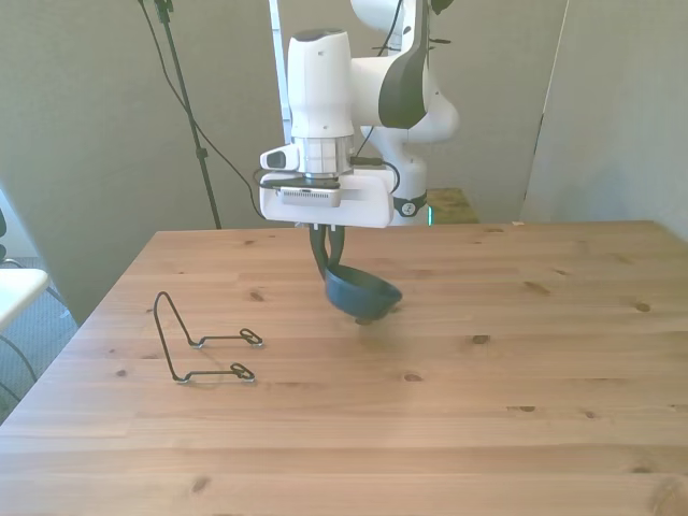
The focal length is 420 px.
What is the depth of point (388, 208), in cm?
58.4
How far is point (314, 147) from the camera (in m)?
0.546
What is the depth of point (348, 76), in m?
0.578
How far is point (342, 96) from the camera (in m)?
0.536
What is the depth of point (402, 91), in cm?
55.0
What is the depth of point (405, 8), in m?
0.626
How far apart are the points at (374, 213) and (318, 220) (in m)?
0.086
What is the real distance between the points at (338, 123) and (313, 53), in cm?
8.7
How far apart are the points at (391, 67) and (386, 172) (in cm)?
13.7
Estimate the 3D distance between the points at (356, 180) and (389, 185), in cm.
4.7
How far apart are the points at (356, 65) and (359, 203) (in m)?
0.191
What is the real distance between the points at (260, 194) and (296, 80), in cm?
17.6
